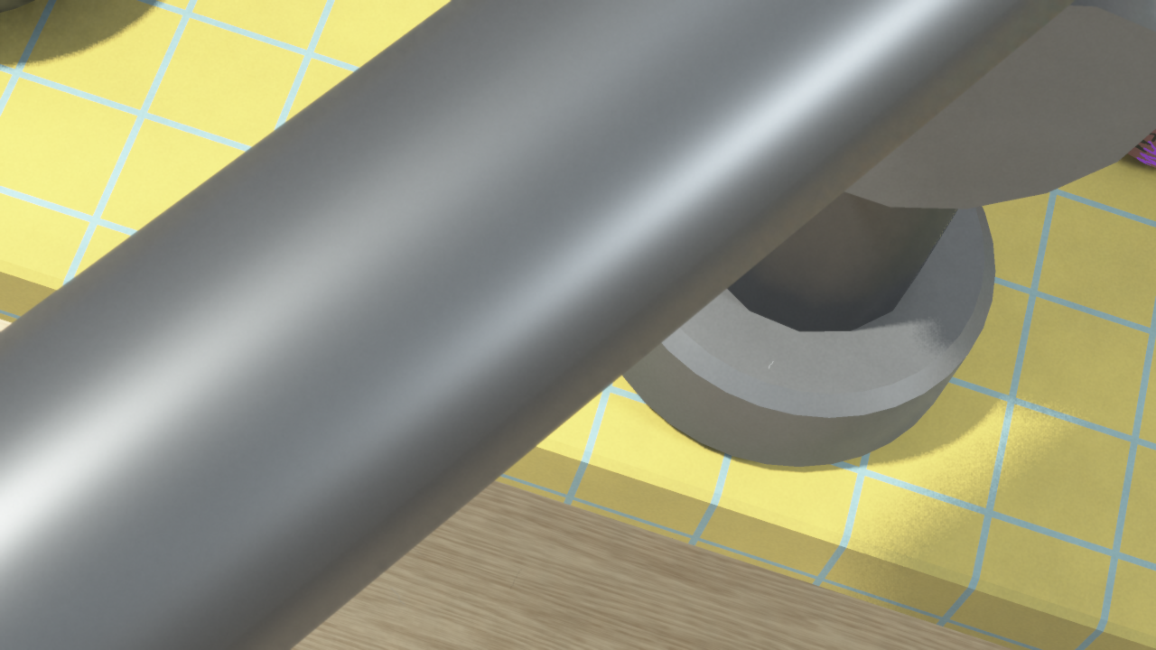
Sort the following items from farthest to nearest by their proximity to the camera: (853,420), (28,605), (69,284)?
(853,420) > (69,284) > (28,605)

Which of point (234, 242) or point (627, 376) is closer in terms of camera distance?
point (234, 242)

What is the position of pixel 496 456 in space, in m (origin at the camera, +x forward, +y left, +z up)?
(0.300, 0.010, -0.017)

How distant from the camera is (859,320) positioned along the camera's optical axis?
535 millimetres

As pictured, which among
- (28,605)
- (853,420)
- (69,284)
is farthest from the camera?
(853,420)

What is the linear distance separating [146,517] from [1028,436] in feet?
1.12

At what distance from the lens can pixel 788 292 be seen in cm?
52.5

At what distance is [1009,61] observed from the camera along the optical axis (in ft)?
1.38

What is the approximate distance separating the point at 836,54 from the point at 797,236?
199mm

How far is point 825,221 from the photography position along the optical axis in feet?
1.63

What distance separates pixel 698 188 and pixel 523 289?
0.091 feet

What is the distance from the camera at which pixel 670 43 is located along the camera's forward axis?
300 mm

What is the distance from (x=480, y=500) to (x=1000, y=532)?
0.68 m

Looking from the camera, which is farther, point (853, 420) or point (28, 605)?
point (853, 420)

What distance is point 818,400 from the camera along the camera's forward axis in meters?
0.53

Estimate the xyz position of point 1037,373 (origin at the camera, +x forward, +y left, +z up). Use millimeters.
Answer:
(584, -113, -12)

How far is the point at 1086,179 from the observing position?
2.015 ft

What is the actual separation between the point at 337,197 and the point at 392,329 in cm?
1.8

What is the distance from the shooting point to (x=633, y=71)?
0.979 feet

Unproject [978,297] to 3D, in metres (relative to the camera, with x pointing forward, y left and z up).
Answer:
(0.550, -0.093, 0.006)

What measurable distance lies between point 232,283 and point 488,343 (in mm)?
32

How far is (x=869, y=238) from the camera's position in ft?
1.64

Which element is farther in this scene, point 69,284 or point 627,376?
point 627,376
